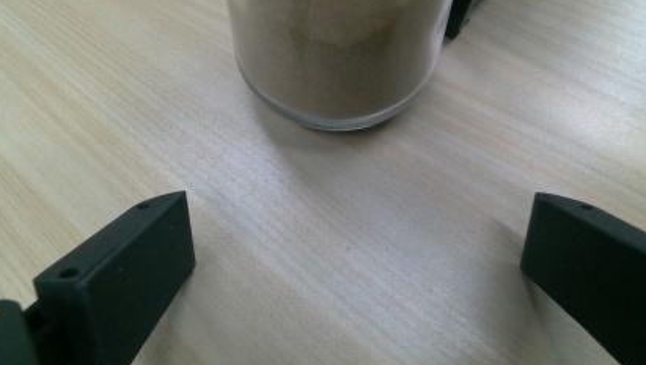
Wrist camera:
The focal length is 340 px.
What is the Euclidean distance between the jar at (340, 57) and the surface at (536, 24)?
A. 577 millimetres B. 149 millimetres C. 294 millimetres
=> B
What is the Euclidean distance between the surface at (184, 247) and the surface at (365, 266)?
A. 68 millimetres B. 132 millimetres
=> A
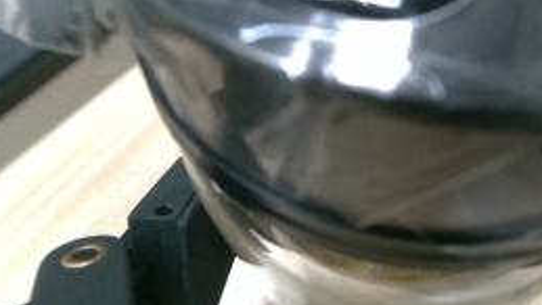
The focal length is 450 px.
What is the Euclidean distance between the surface at (76, 153) and the surface at (107, 184)?
A. 17 millimetres B. 66 millimetres C. 34 millimetres
=> A
What is the Euclidean distance between the surface at (9, 88) and the surface at (59, 166)?
A. 55 millimetres B. 34 millimetres
=> B
